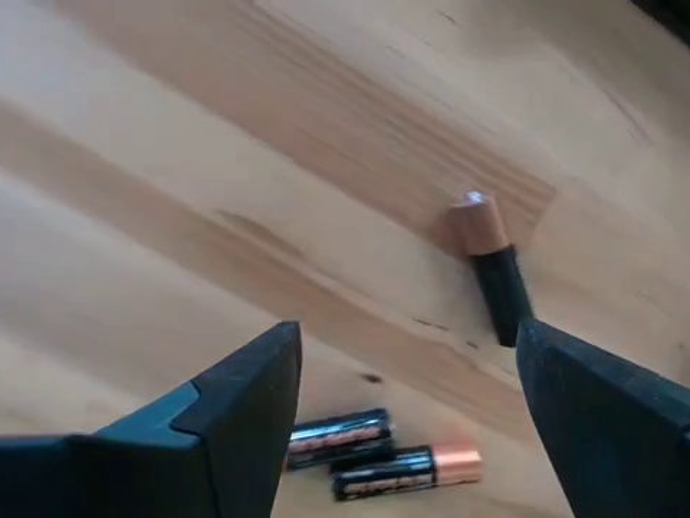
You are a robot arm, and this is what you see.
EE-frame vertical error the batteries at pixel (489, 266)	Up by 1 millimeter
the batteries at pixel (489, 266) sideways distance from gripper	Right by 27 millimeters
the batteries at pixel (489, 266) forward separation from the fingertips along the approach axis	43 millimeters
